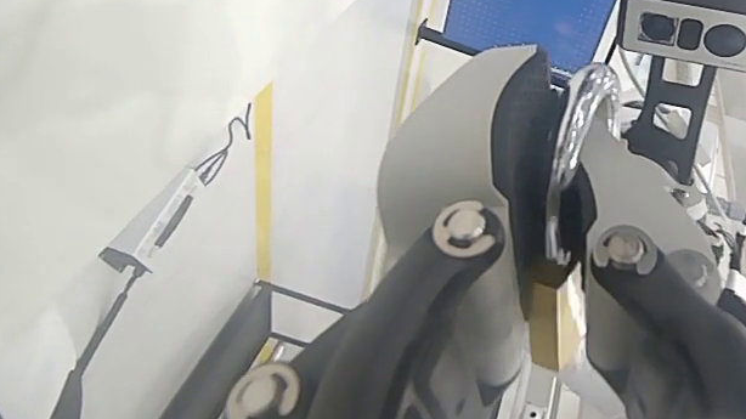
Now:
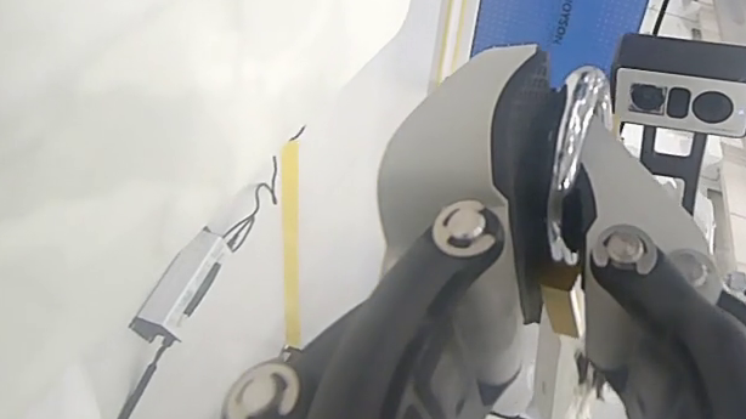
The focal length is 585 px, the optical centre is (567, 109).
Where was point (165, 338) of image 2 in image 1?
[136, 268]
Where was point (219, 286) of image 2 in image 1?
[190, 218]
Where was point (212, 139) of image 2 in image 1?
[204, 65]
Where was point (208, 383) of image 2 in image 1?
[179, 313]
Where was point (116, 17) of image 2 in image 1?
out of view
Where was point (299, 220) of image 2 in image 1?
[272, 156]
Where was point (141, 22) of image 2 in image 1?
out of view
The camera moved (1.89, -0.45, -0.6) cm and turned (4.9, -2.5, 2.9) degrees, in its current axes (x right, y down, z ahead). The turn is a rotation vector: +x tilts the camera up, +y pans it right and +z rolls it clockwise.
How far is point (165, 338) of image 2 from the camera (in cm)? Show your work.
In image 1: (136, 268)
Lens distortion: too large to triangulate
Estimated depth ≈ 136.0 cm
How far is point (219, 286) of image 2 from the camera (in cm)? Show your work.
In image 1: (190, 218)
Lens distortion: too large to triangulate
Estimated depth ≈ 163.3 cm
